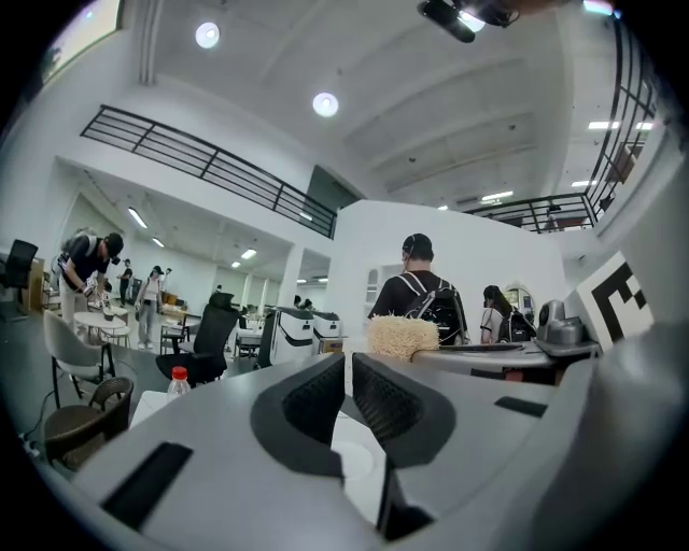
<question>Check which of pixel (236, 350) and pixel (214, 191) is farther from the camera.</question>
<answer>pixel (236, 350)</answer>
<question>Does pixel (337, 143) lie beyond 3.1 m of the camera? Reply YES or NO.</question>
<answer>YES</answer>
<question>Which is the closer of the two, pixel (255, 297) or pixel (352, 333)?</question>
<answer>pixel (352, 333)</answer>
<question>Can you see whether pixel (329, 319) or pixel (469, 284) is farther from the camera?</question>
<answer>pixel (329, 319)</answer>
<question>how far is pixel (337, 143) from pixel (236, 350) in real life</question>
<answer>around 5.82 m</answer>
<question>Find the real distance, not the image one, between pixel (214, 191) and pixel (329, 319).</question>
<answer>around 2.90 m</answer>
